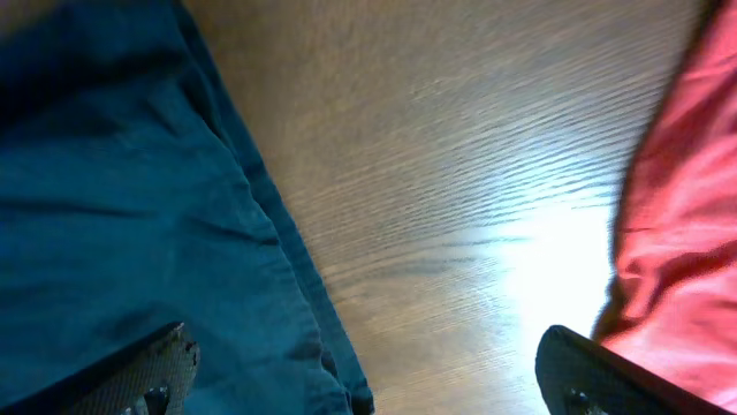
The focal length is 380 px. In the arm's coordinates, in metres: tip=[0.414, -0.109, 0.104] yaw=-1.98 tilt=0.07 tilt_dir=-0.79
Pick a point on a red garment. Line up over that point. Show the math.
Red garment: at (676, 249)
Going straight down, the gripper lands at: (361, 199)
Offset right in the image ≈ 0.169 m
Offset up in the image ≈ -0.025 m
Image right, in the arm's axes = (cos(yaw), sin(yaw)) = (cos(-1.98), sin(-1.98)) = (-0.398, -0.917)
Image up, in the arm's axes = (-sin(yaw), cos(yaw)) = (0.917, -0.398)
Move = offset right × image right + offset up × image up = 0.169 × (-0.398, -0.917) + (-0.025) × (0.917, -0.398) = (-0.090, -0.145) m
Goal = tip + move = (0.414, -0.109) + (-0.090, -0.145) = (0.324, -0.254) m
Length of the move = √((-0.090)² + (-0.145)²) = 0.171 m
Lined up before the move (within 0.02 m)? 0.171 ≥ 0.02, so no
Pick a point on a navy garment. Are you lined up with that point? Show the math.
Navy garment: at (152, 241)
Going straight down, the gripper lands at: (361, 199)
Offset right in the image ≈ -0.114 m
Offset up in the image ≈ -0.026 m
Image right, in the arm's axes = (cos(yaw), sin(yaw)) = (cos(-1.98), sin(-1.98)) = (-0.398, -0.917)
Image up, in the arm's axes = (-sin(yaw), cos(yaw)) = (0.917, -0.398)
Move = offset right × image right + offset up × image up = -0.114 × (-0.398, -0.917) + (-0.026) × (0.917, -0.398) = (0.022, 0.115) m
Goal = tip + move = (0.414, -0.109) + (0.022, 0.115) = (0.436, 0.006) m
Length of the move = √(0.022² + 0.115²) = 0.117 m
Lined up (within 0.02 m)? 0.117 ≥ 0.02, so no
